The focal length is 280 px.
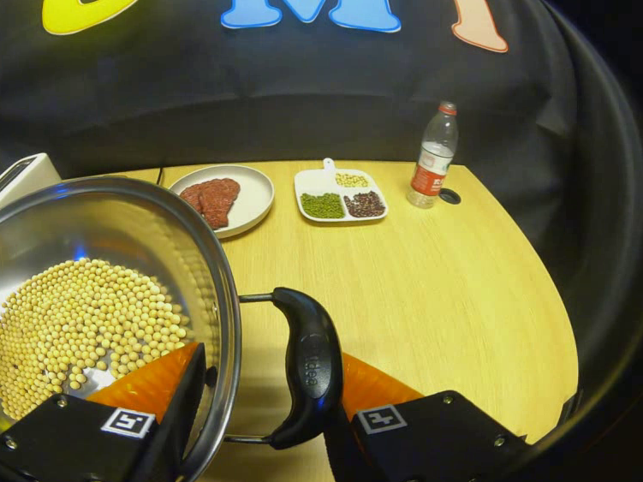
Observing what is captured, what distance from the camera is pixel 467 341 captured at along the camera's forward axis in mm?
309

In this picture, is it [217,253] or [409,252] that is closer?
[217,253]

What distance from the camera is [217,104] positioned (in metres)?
0.453

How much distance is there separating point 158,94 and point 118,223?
1.425ft

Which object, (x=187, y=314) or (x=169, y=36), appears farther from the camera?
(x=169, y=36)

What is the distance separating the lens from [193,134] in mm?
496

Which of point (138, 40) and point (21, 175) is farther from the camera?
point (138, 40)

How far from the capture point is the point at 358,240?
1.428ft

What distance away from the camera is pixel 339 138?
56.4cm

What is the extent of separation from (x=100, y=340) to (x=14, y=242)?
0.437 feet

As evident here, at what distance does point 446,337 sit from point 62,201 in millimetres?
443

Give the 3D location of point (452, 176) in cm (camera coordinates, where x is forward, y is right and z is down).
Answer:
(61.7, 33.8, -17.2)

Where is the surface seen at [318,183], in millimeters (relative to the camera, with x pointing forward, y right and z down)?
(517, -4, -124)

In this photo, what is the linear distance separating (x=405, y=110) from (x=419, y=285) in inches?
16.32

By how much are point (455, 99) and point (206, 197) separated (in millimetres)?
594

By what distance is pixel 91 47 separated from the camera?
253mm

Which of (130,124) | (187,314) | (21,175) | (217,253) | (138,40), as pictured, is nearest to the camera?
(217,253)

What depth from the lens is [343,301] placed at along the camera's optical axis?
0.351m

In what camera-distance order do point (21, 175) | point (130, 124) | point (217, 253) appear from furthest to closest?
point (130, 124) → point (21, 175) → point (217, 253)

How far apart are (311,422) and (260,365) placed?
0.224 meters

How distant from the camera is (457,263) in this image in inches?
16.24

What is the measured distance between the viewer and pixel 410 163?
0.634 metres

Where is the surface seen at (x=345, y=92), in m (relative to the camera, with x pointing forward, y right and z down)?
(0.479, 0.067, -0.332)
